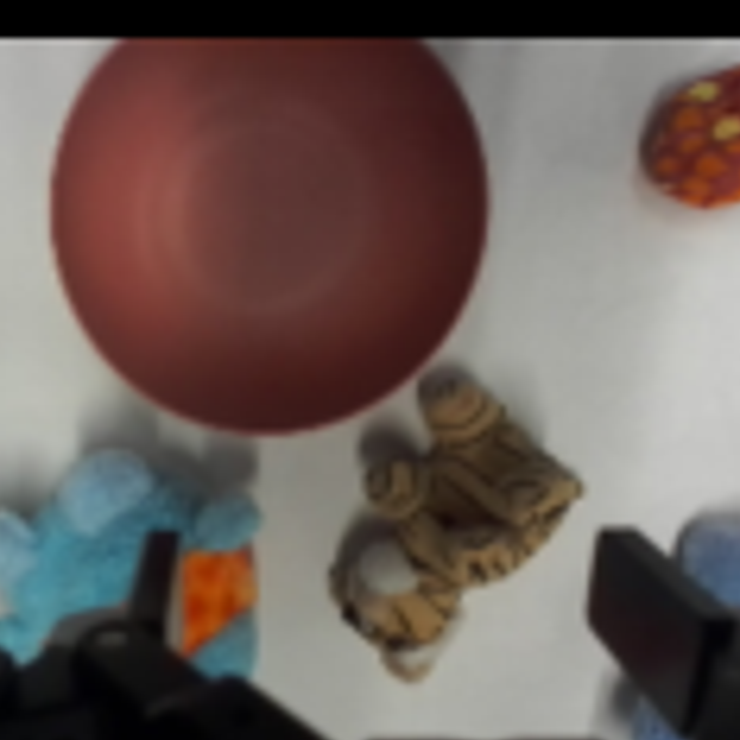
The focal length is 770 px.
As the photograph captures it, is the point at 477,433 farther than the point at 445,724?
No

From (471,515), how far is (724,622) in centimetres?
26.3

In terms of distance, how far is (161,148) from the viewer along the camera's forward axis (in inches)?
13.54

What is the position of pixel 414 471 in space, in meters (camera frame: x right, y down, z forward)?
(0.021, 0.050, 0.377)

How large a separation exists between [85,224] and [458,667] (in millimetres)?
309

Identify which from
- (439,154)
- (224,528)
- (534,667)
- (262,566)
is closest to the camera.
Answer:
(439,154)

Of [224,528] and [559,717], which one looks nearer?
[224,528]

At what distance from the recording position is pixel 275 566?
0.402 meters

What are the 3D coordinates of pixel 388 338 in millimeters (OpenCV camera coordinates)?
(7, -14, 351)

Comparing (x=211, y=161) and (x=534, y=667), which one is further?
(x=534, y=667)

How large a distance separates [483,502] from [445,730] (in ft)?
0.528

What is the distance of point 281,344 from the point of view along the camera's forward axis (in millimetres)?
372

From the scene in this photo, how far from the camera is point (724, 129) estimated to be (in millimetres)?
349

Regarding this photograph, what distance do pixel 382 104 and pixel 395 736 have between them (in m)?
0.343

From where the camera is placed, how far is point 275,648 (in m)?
0.413

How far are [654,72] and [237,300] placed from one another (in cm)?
21.3

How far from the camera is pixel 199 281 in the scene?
36.4 cm

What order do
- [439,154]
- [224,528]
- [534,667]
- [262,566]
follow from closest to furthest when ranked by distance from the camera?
[439,154]
[224,528]
[262,566]
[534,667]

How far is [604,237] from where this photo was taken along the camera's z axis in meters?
0.393

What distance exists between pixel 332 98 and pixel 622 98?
0.133 meters

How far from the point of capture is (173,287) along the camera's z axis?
36.0 centimetres

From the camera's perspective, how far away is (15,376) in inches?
14.19

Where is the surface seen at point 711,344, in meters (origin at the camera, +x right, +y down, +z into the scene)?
(0.166, -0.011, 0.412)
